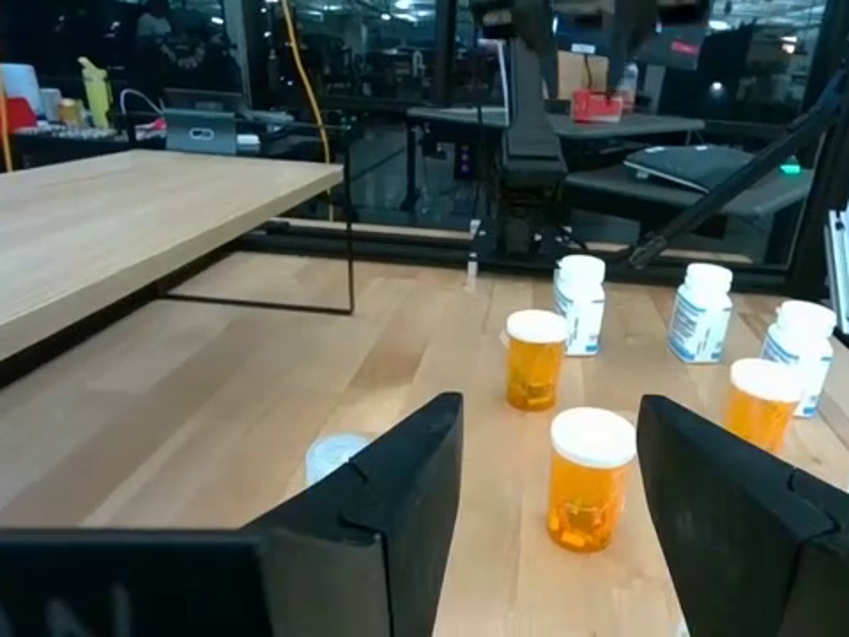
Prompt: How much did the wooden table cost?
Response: Can't tell from the photo

Prompt: How long is the orange bottle located at 589,478 physically? Answer in cm.
Response: around 7.7 cm

Prompt: Would the orange bottle located at 589,478 make it through a 5.3 cm-wide passage? (yes/no)
Response: Yes.

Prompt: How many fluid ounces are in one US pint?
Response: 16 fluid ounces

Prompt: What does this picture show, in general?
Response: A dark two-fingered gripper reaches over a wooden table holding orange and white pill bottles, with a dim workspace behind it.

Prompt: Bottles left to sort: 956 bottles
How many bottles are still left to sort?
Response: There are 956 bottles left to sort.

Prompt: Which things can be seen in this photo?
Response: Orange pill bottles, white bottles, gripper fingers, wooden table, yellow cable, windows

